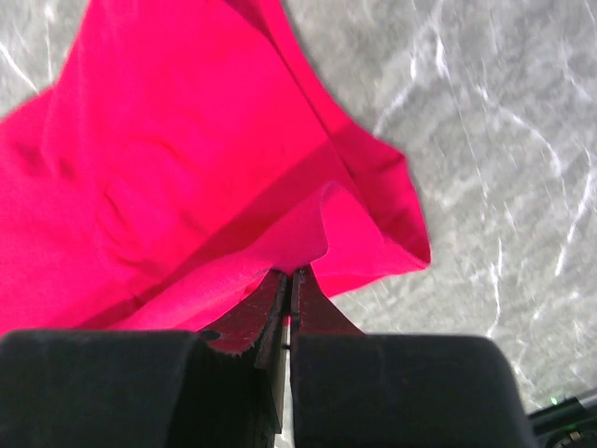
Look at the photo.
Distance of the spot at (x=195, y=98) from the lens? Looks like 22.9 cm.
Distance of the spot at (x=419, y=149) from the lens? Looks like 23.8 cm.
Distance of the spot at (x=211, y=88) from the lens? Looks like 22.6 cm.
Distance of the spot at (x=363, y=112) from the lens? Looks like 23.0 cm.
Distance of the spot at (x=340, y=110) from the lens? Looks like 22.8 cm.
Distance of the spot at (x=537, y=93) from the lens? Looks like 21.8 cm.
